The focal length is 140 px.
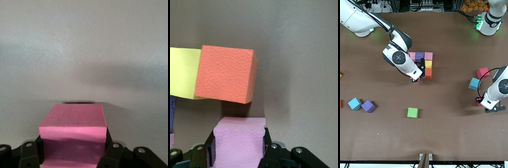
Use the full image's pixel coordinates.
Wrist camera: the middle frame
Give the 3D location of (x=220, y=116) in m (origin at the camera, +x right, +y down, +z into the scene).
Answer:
(-0.052, 0.051, 0.207)

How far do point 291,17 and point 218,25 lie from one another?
116 millimetres

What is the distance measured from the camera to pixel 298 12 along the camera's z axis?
0.205m

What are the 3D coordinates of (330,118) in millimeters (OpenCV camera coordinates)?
(105, 48, 189)

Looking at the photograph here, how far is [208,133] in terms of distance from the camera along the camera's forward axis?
20.7 centimetres

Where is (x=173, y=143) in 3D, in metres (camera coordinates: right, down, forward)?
(-0.130, 0.096, 0.211)

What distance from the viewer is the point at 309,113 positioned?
19.2 centimetres

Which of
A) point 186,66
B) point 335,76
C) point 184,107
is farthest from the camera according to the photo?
point 184,107

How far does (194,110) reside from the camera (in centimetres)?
21.2

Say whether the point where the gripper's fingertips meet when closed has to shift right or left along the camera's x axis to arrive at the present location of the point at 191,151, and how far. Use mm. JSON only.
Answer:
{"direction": "left", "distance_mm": 35}

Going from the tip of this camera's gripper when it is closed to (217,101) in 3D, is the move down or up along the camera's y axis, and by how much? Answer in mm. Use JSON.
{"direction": "up", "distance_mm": 33}

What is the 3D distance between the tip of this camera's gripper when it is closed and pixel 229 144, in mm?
30

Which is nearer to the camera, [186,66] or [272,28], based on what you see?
[186,66]

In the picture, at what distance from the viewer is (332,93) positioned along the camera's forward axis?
0.626ft

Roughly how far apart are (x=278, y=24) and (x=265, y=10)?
0.105 ft

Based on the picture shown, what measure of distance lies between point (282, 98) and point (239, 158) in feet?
0.333

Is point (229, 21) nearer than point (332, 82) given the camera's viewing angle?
No

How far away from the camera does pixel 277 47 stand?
205 millimetres

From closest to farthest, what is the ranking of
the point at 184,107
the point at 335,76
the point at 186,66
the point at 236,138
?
the point at 236,138, the point at 186,66, the point at 335,76, the point at 184,107

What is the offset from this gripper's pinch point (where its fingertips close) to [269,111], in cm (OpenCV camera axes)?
(3.9, -2.1, 3.6)

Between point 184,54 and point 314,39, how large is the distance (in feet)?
0.585

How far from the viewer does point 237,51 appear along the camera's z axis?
151 mm

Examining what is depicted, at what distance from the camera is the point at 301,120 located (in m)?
0.193

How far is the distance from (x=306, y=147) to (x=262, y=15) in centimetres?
20.5

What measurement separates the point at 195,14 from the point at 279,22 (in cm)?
14.1

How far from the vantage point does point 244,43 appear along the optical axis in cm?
21.1
